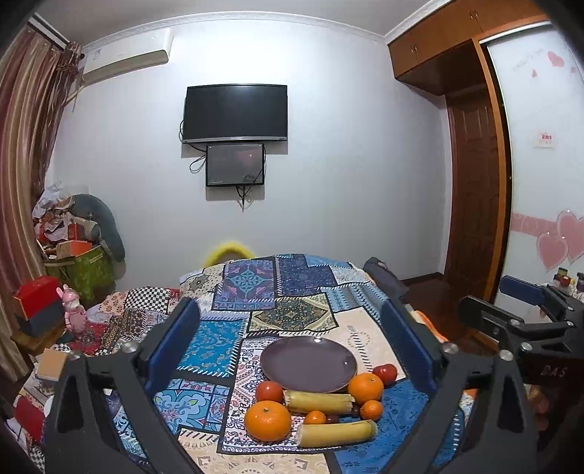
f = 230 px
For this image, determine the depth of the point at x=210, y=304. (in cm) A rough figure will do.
67 centimetres
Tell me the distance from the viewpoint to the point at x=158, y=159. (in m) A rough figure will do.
1.37 metres
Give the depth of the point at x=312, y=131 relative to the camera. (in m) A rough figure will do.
1.58 metres
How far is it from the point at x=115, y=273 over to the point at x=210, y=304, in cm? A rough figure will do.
138 centimetres
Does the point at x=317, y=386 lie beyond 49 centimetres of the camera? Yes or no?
no
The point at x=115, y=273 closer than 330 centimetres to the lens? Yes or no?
yes
